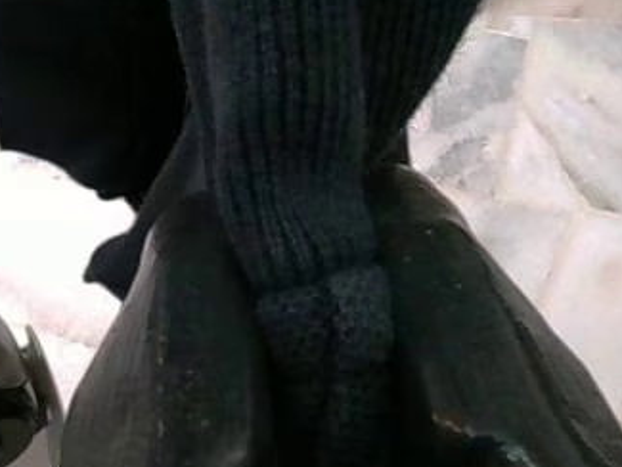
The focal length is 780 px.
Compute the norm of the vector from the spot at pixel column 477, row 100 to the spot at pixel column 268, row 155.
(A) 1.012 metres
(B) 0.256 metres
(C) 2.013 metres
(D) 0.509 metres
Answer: (A)
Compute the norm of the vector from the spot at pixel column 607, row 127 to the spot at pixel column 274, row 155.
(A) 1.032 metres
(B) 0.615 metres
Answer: (A)
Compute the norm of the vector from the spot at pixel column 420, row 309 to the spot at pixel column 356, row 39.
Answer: 0.023 metres
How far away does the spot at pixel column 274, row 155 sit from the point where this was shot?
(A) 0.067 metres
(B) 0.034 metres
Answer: (A)
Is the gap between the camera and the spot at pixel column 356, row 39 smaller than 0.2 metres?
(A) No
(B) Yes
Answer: (B)
